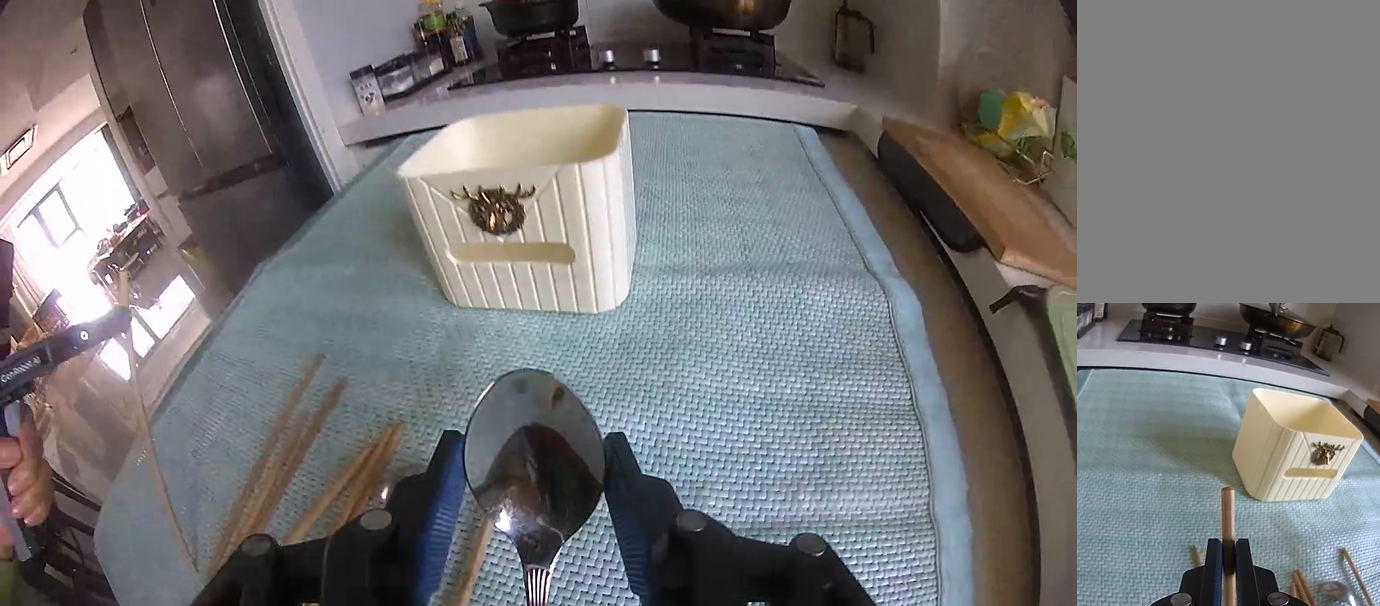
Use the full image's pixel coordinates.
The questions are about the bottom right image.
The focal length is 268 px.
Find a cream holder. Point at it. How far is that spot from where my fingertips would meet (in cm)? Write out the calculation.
Where the fingertips would meet: pixel (1225, 548), depth: about 13.1 cm
Cream holder: pixel (1297, 446), depth: about 32.9 cm
Forward = object depth - fingertip depth = 32.9 - 13.1 = 19.8 cm
Right of the fingertips: about 9.1 cm
Down from the fingertips: about -7.6 cm
Straight-line distance = sqrt(forward^2 + right^2 + down^2) = sqrt(19.8^2 + 9.1^2 + (-7.6)^2) = 23.1 cm
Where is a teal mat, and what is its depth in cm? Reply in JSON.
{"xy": [1124, 470], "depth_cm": 36.9}
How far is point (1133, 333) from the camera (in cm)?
73.7
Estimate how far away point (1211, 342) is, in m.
0.835
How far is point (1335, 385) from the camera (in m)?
0.821
